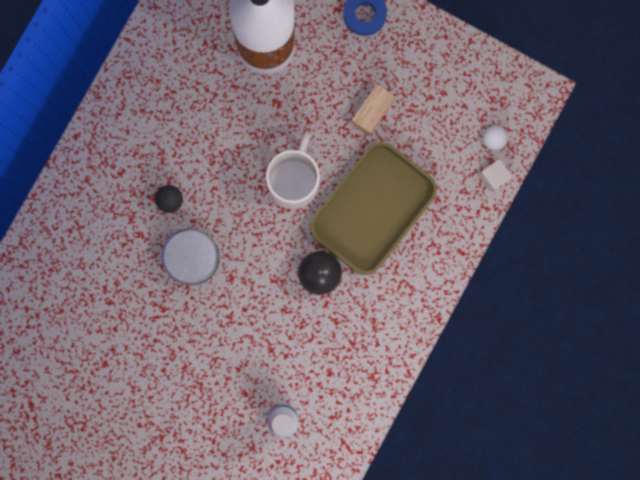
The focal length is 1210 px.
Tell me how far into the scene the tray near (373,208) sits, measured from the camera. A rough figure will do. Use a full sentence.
In camera coordinates, the tray near (373,208) has a depth of 6 ft.
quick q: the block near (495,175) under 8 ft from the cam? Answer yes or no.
yes
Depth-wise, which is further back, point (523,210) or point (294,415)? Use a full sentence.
As for point (523,210) and point (294,415), the farther away is point (523,210).
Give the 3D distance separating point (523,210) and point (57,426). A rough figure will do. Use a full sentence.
The real-world distance between point (523,210) and point (57,426) is approximately 4 ft.
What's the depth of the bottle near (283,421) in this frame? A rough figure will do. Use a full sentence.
Seen from the camera, the bottle near (283,421) lies at a depth of 6 ft.
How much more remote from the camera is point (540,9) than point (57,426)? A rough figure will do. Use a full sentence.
Taking point (57,426) as the reference, point (540,9) is farther away by 3 ft.
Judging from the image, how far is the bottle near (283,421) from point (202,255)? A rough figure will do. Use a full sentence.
Measured point to point, the bottle near (283,421) and point (202,255) are 1 ft apart.
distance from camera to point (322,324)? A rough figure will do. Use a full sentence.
From the viewpoint of this photo, point (322,324) is 6 ft away.
